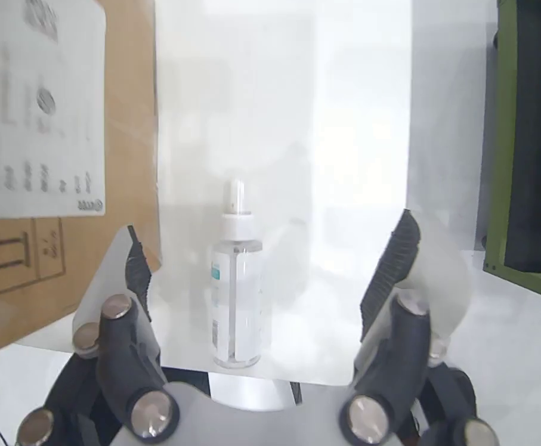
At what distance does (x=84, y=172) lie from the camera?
16.3 centimetres

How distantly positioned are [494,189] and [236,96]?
714 mm

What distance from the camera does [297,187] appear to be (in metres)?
0.233

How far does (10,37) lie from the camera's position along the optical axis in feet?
0.377

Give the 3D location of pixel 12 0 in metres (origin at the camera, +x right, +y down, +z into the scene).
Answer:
(-0.116, -0.100, 0.114)

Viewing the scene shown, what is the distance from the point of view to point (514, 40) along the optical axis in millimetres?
616

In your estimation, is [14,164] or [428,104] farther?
[428,104]

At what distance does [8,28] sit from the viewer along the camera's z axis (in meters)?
0.114

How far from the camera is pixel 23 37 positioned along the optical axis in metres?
0.121

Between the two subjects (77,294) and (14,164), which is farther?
(77,294)

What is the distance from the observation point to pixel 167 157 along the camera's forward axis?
0.813 feet

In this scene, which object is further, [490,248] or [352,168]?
[490,248]

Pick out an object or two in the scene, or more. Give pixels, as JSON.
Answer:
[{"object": "small clear spray bottle", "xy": [237, 299]}]

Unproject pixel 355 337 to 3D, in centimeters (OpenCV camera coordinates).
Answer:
(6.9, 9.5, 23.6)

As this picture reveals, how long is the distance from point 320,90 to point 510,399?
1079 mm

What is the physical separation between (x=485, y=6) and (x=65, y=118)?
109.4 cm

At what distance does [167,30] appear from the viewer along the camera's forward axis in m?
0.247

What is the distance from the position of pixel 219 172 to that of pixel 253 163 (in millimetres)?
30
